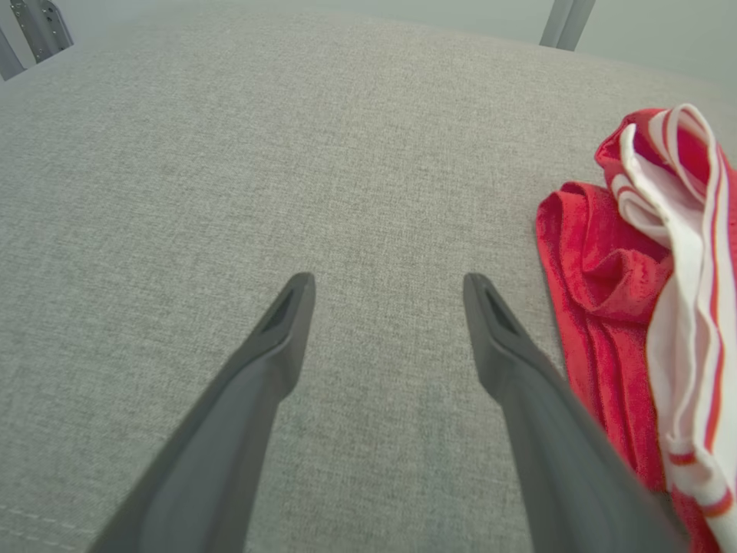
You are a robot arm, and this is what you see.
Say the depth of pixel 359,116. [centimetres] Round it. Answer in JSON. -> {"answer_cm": 23}
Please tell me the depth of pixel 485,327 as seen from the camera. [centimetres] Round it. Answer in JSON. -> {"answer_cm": 8}
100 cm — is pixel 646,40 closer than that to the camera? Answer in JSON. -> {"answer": true}
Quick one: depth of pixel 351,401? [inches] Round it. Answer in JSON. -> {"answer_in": 5}
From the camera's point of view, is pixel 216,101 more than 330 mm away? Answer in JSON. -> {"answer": false}
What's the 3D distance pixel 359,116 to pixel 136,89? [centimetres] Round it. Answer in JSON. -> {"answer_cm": 15}
